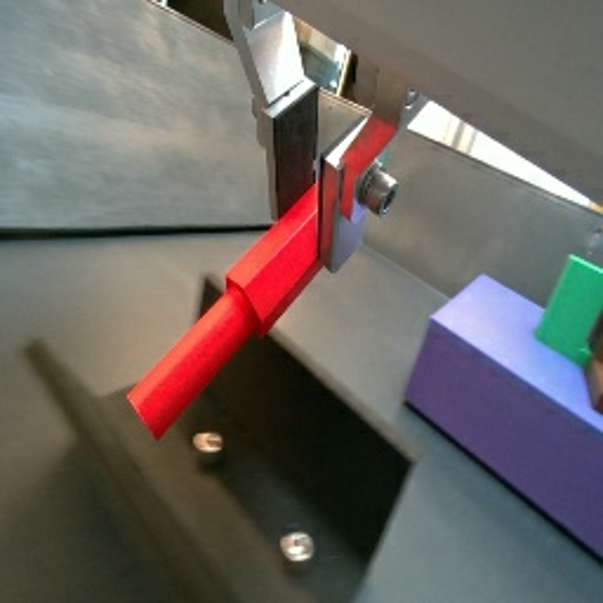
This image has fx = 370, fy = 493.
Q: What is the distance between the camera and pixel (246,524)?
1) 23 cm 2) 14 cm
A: 2
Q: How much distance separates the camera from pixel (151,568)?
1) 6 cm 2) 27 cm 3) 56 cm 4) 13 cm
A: 4
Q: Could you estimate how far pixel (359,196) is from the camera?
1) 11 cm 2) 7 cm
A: 1
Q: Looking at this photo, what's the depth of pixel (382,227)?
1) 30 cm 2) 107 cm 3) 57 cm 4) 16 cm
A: 3
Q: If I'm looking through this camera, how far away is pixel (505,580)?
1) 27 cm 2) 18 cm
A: 2
